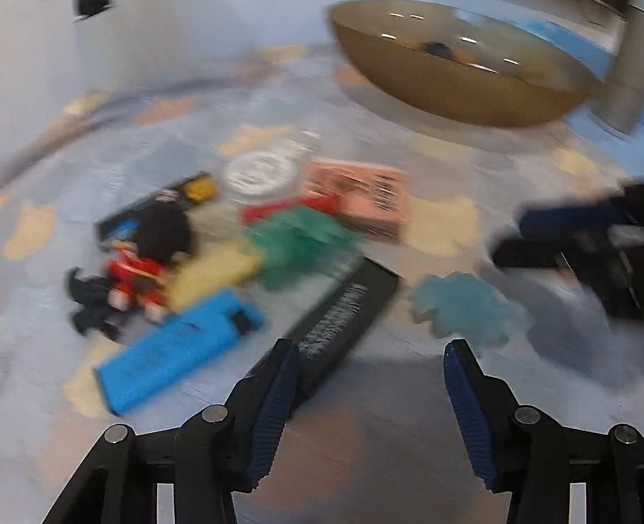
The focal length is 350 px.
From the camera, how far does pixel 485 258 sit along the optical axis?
17.3 centimetres

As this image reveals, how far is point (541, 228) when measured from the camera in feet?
0.49

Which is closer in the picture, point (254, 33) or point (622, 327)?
point (622, 327)

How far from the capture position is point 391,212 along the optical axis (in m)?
0.17

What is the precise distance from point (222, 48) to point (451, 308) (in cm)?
36.7

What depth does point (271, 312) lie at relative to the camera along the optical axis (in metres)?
0.16

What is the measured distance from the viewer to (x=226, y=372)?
0.14 metres

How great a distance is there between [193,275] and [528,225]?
0.547 ft

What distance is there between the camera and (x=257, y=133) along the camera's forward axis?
0.25m

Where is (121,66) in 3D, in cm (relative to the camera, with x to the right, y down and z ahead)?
(-22.3, -20.4, 28.6)

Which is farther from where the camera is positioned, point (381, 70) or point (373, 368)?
point (381, 70)

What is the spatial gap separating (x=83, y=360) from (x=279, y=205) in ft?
0.41

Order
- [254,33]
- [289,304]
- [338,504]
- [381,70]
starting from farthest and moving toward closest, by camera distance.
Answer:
[254,33], [381,70], [289,304], [338,504]

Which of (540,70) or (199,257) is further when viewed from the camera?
(540,70)

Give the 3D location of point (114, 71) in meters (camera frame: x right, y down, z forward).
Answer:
(-0.231, -0.199, 0.286)

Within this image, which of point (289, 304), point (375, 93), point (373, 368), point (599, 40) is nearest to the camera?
point (373, 368)

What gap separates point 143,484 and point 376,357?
4.12 inches

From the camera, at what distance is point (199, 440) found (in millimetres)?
69

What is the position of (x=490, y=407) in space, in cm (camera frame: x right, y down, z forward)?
(4.2, 3.7, 7.5)

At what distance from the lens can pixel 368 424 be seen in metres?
0.12

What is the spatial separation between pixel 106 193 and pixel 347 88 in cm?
22.6

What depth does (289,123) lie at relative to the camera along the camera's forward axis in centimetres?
25.8

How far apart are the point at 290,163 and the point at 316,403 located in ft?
0.45
